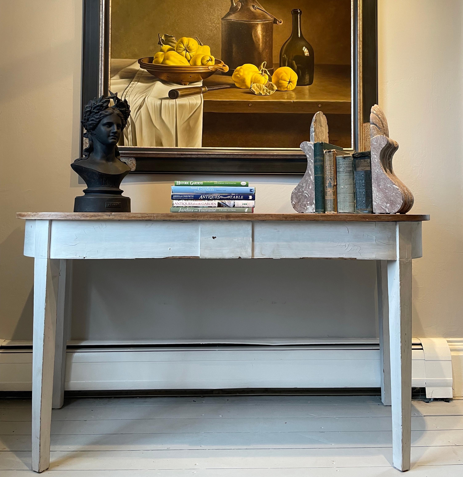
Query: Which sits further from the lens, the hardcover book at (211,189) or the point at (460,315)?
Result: the point at (460,315)
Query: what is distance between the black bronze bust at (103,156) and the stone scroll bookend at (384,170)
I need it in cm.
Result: ~89 cm
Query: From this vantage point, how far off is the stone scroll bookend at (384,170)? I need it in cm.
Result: ~191 cm
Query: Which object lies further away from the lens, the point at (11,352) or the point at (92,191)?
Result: the point at (11,352)
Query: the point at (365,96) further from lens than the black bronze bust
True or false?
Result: true
